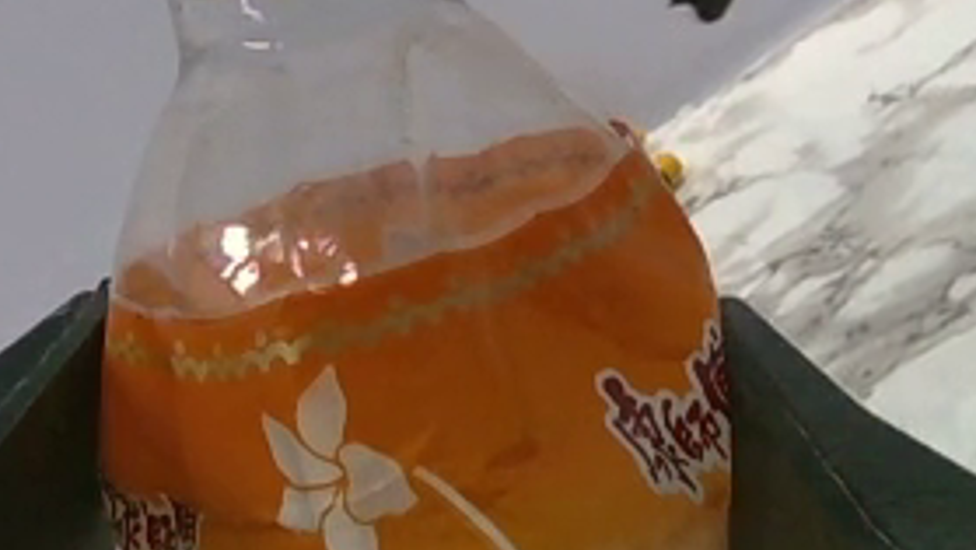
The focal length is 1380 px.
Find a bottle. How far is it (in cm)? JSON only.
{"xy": [414, 383], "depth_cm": 10.6}
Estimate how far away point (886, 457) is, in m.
0.098
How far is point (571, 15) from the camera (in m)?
0.647
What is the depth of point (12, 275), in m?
0.670
